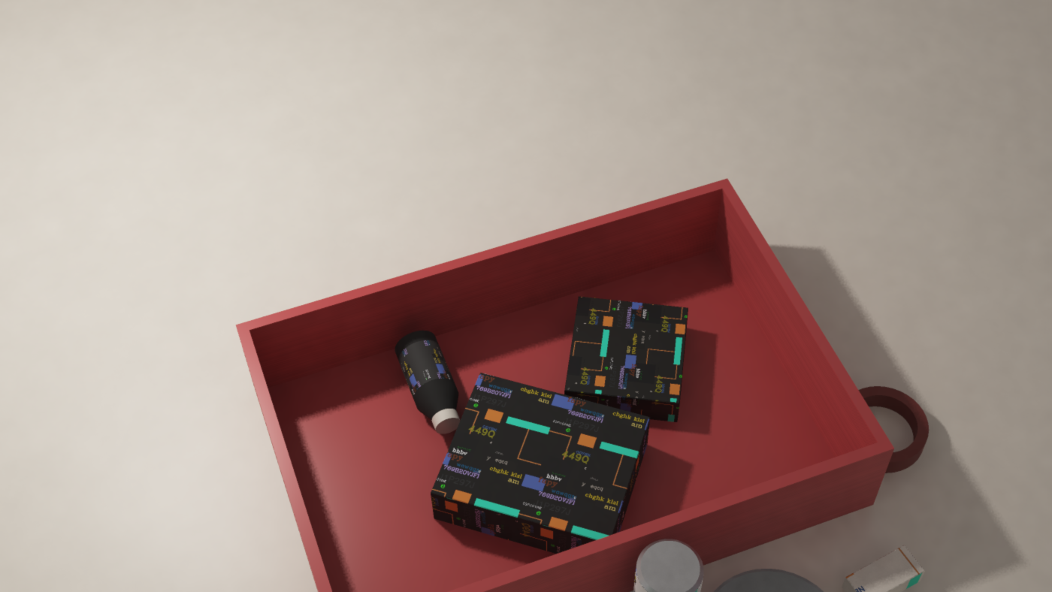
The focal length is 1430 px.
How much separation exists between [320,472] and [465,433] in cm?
17.6

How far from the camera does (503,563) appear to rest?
152.9 cm

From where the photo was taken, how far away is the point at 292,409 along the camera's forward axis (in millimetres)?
1651

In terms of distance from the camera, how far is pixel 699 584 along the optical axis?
1.386 m

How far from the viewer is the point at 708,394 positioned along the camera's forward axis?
165.7cm

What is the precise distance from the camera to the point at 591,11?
6.752 ft

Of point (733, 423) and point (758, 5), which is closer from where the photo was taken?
point (733, 423)

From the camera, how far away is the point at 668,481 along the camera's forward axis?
1.588 m

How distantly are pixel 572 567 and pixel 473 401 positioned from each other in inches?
9.89

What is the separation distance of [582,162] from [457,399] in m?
0.420

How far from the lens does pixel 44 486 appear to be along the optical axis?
1.597m

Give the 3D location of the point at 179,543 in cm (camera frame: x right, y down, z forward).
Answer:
(-37.7, 26.9, 155.2)

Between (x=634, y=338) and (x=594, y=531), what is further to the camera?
(x=634, y=338)

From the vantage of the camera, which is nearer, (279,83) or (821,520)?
(821,520)

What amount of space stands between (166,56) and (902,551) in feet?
3.939

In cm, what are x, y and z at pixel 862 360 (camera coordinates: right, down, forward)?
(39.7, 7.7, 168.5)

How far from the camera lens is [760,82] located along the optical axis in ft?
6.454
